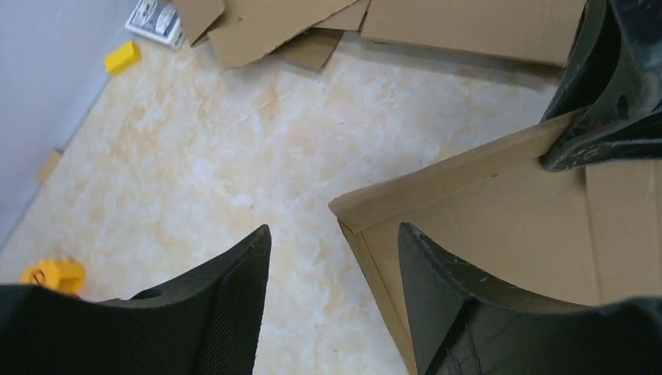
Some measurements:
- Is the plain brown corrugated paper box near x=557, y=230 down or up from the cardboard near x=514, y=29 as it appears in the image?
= down
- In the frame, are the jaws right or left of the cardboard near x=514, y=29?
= left
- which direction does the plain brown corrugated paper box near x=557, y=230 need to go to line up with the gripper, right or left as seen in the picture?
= left
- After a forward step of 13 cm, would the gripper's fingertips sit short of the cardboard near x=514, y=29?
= Yes
